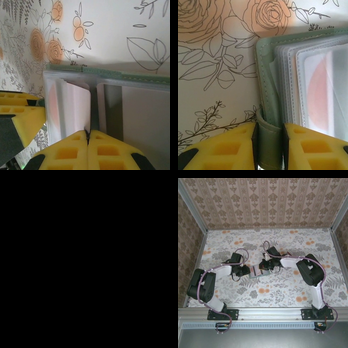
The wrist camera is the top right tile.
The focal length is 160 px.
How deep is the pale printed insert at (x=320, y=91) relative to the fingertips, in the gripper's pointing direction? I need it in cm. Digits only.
1.0
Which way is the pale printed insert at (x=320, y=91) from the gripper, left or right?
right
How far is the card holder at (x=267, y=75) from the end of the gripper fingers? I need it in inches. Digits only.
1.3
